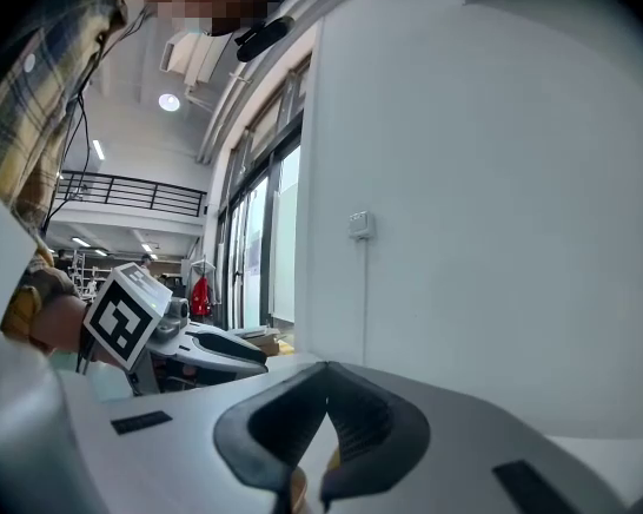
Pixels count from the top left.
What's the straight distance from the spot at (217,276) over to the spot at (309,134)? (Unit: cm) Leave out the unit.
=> 295.0
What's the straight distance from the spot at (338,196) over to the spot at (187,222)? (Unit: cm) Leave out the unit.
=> 461.8
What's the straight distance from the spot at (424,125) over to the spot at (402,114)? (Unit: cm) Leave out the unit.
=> 11.8
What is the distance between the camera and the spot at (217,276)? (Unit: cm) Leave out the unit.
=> 300.8
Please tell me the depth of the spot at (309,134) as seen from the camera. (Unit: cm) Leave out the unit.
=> 93.7
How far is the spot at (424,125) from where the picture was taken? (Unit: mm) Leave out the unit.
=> 477
